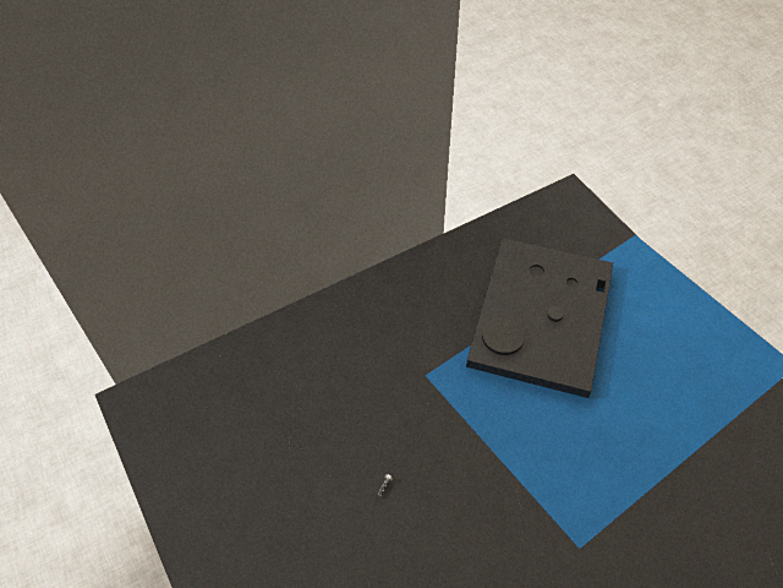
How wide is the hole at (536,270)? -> 0.8 inches.
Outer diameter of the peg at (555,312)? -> 0.8 inches.
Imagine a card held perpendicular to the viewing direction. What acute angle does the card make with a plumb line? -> 54°.
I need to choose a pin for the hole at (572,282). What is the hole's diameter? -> 0.6 inches.
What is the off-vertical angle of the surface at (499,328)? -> 90°.
